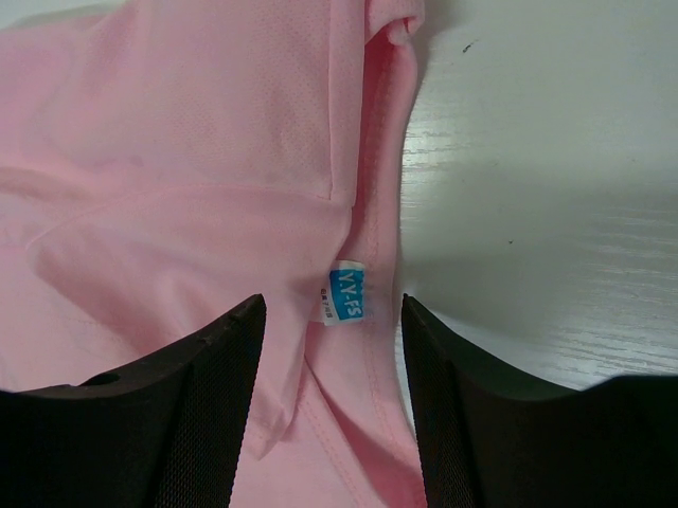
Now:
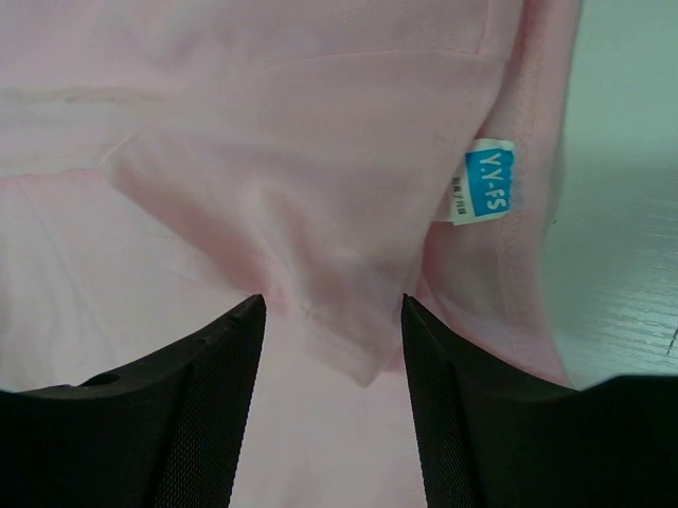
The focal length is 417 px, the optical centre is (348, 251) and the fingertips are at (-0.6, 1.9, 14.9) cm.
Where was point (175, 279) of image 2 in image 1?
[95, 359]
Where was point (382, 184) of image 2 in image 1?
[267, 290]
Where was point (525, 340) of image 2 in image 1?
[388, 419]
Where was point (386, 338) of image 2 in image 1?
[277, 415]
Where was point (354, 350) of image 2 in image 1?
[251, 425]
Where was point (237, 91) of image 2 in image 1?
[149, 200]
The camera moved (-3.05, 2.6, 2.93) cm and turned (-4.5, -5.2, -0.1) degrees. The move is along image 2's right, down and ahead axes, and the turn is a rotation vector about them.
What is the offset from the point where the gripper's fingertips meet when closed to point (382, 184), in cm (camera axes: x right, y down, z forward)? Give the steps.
Match in image 1: (267, 290)
Lens distortion: small
Without the rotation = (267, 290) rotated by (4.5, 5.2, 0.1) degrees = (306, 257)
Shift in x = 306 - 382 = -76 px
Pixels from centre = 306 - 348 = -42 px
Depth = (focal length * move right - pixels from centre * move ahead) / shift = (417 * (-3.05) - (-42) * 2.93) / (-76) = (-1271.85 - (-123.06)) / (-76) = -1148.79 / (-76) = 15.1 cm
Right of the camera = (x - centre x) * depth / focal length = (382 - 348) * 15.1 / 417 = 1.2 cm
Down from the camera = (y - centre y) * depth / focal length = (184 - 251) * 15.1 / 417 = -2.4 cm
From the fingertips = (right, down, depth) - fingertips = (1.2, -2.4, 15.1) - (-0.6, 1.9, 14.9) = (1.8, -4.3, 0.2) cm
If I closed now, would that point be between the fingertips? no
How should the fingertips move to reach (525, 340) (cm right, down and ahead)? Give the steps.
Match in image 1: (388, 419)
Lens distortion: small
Without the rotation = (388, 419) rotated by (4.5, 5.2, 0.1) degrees = (425, 384)
Shift in x = 425 - 525 = -100 px
Pixels from centre = 425 - 348 = 77 px
Depth = (focal length * move right - pixels from centre * move ahead) / shift = (417 * (-3.05) - 77 * 2.93) / (-100) = (-1271.85 - 225.61) / (-100) = -1497.46 / (-100) = 15.0 cm
Right of the camera = (x - centre x) * depth / focal length = (525 - 348) * 15.0 / 417 = 6.4 cm
Down from the camera = (y - centre y) * depth / focal length = (340 - 251) * 15.0 / 417 = 3.2 cm
From the fingertips = (right, down, depth) - fingertips = (6.4, 3.2, 15.0) - (-0.6, 1.9, 14.9) = (7.0, 1.3, 0.1) cm
If I closed now, would that point be between the fingertips? no
